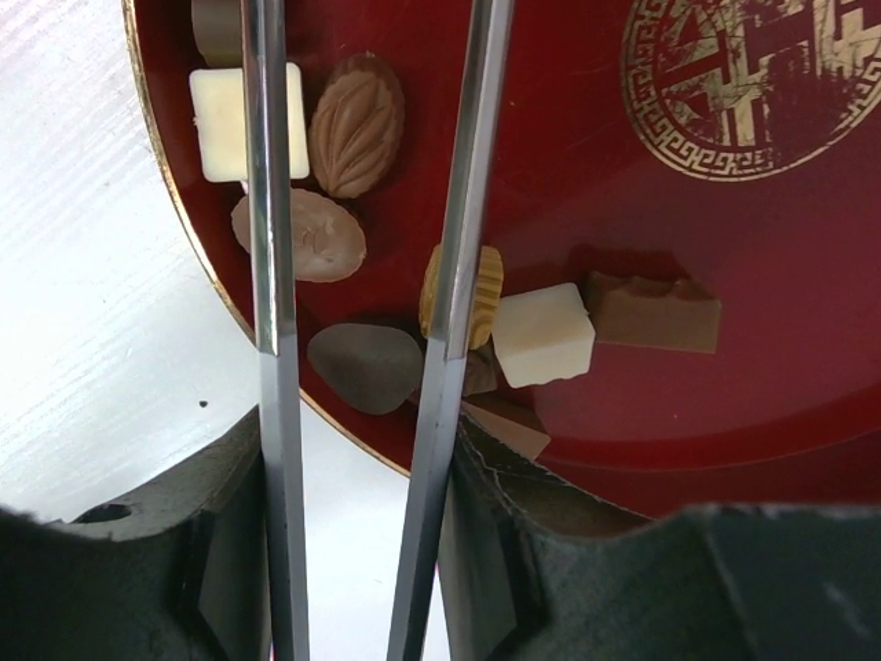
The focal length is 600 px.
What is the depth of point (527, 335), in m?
0.17
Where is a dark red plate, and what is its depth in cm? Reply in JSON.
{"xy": [726, 134], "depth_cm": 15.7}
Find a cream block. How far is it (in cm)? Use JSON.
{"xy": [544, 331], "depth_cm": 16.6}
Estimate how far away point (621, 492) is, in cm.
20.8
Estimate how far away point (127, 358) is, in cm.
20.6
